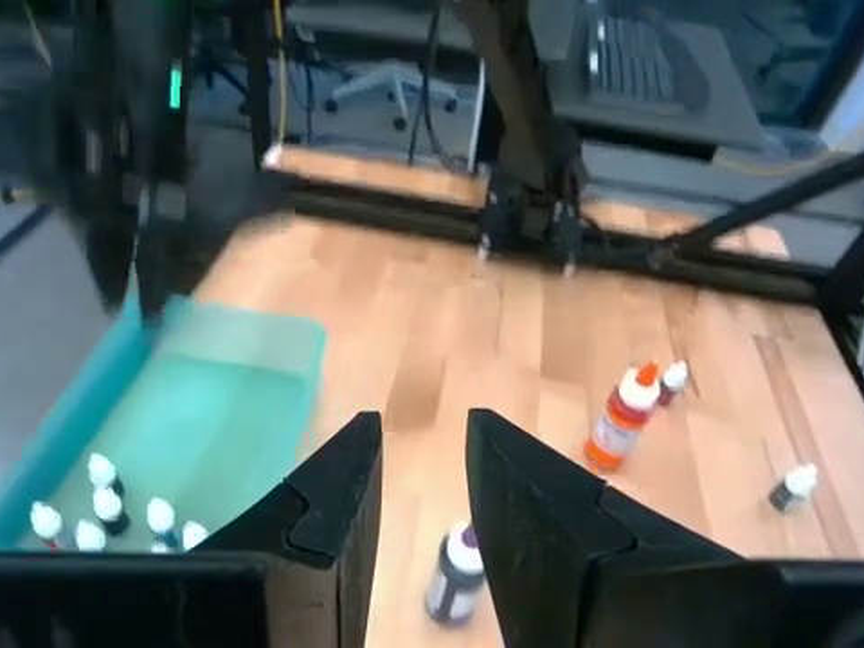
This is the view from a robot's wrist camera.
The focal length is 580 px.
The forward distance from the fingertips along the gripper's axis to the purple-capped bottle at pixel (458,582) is 188 mm.
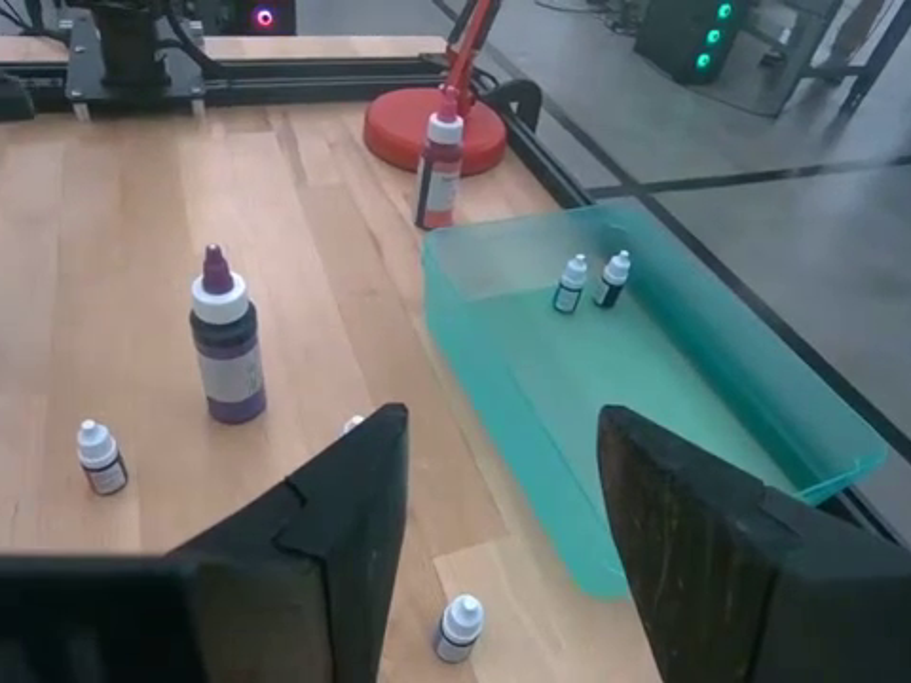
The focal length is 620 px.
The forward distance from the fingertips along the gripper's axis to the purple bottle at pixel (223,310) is 203 mm.
